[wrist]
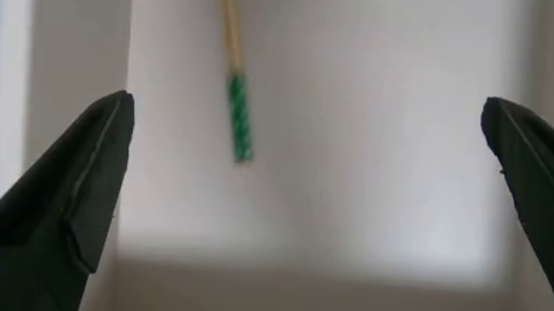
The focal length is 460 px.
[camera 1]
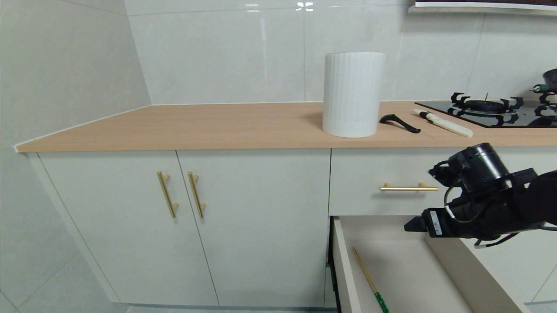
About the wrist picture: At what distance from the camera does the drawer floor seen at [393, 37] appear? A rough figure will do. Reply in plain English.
Somewhere near 37 centimetres.

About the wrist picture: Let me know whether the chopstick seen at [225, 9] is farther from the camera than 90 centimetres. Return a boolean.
false

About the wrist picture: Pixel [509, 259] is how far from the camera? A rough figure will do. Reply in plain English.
Roughly 36 centimetres from the viewpoint.

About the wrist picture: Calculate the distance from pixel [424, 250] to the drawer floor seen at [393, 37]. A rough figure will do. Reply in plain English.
About 17 centimetres, straight-line.

